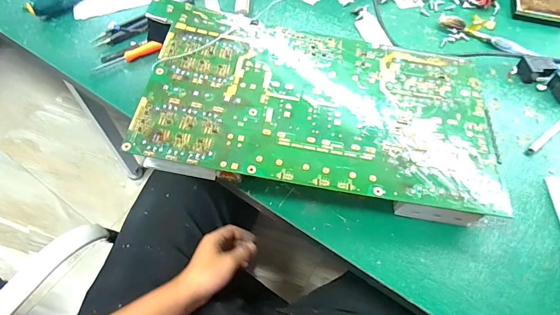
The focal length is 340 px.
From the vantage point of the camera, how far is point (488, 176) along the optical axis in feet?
1.053

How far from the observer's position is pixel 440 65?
15.58 inches

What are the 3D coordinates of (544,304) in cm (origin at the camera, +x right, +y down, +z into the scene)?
(21.9, 12.2, 29.6)

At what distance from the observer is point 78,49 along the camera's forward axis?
1.414 feet

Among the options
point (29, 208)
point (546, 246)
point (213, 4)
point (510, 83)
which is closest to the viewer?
point (546, 246)

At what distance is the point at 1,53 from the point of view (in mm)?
1436

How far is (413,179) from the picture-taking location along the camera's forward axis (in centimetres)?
31.2

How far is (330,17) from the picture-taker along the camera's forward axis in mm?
490

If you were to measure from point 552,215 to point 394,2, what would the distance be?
0.342 m

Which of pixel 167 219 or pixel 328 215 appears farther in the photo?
pixel 167 219

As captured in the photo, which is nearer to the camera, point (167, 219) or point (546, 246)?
point (546, 246)

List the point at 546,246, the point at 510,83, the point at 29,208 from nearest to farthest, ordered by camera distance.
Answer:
the point at 546,246 < the point at 510,83 < the point at 29,208

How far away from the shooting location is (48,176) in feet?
3.823

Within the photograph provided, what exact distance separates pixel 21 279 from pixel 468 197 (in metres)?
0.531

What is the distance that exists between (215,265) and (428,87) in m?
0.340

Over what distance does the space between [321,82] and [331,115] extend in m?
0.043

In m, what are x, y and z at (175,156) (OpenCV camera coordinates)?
(-0.092, -0.001, 0.297)

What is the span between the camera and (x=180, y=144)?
30.3 cm

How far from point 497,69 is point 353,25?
0.619 feet

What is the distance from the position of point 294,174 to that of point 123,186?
1.022 meters

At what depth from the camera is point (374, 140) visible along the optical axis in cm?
32.9

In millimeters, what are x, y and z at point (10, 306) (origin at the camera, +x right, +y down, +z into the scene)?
(-341, 188, 415)

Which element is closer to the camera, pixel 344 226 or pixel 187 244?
pixel 344 226
